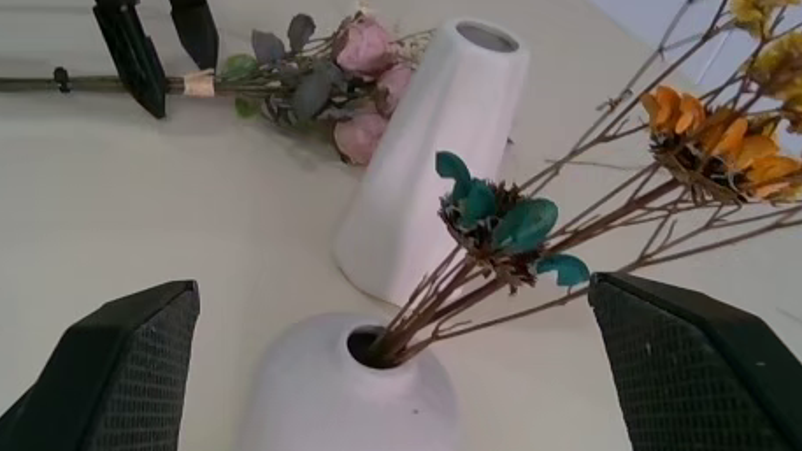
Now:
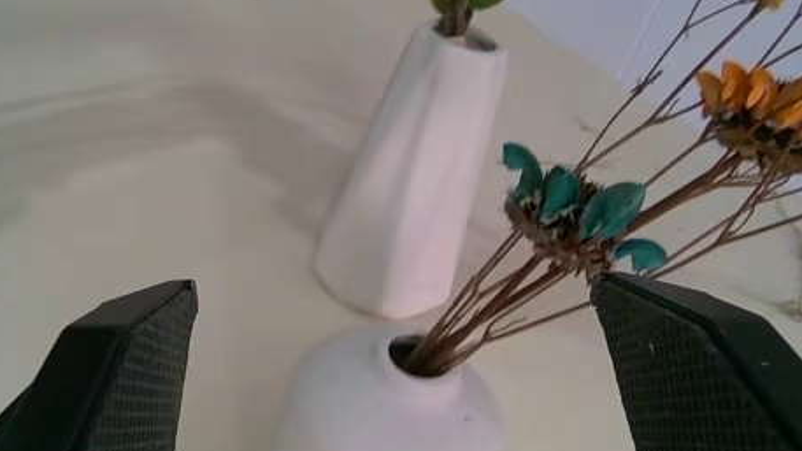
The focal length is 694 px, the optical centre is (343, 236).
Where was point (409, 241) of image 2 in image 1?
[420, 234]
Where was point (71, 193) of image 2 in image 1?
[115, 168]
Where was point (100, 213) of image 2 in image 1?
[140, 188]
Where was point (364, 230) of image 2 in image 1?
[377, 221]
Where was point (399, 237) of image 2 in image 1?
[410, 230]
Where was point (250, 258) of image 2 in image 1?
[274, 240]
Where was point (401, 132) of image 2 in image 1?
[415, 128]
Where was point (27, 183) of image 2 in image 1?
[77, 156]
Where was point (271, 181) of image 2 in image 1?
[306, 166]
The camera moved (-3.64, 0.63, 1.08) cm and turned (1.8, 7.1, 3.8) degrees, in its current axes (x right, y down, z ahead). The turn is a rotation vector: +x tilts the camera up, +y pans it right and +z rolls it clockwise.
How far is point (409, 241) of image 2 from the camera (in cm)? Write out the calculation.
Same point in image 1: (420, 234)
Lens distortion: small
Without the rotation = (420, 234) rotated by (-1.8, -7.1, -3.8) degrees = (334, 254)
Shift in x = 334 - 409 = -75 px
Pixels from centre = 334 - 343 = -9 px
Depth = (focal length · move right - pixels from centre · move ahead) / shift = (694 · (-3.64) - (-9) · 1.08) / (-75) = (-2526.16 - (-9.72)) / (-75) = -2516.44 / (-75) = 33.6 cm
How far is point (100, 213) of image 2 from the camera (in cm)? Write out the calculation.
Same point in image 1: (140, 188)
Lens distortion: small
Without the rotation = (140, 188) rotated by (-1.8, -7.1, -3.8) degrees = (41, 225)
Shift in x = 41 - 100 = -59 px
Pixels from centre = 41 - 343 = -302 px
Depth = (focal length · move right - pixels from centre · move ahead) / shift = (694 · (-3.64) - (-302) · 1.08) / (-59) = (-2526.16 - (-326.16)) / (-59) = -2200 / (-59) = 37.3 cm
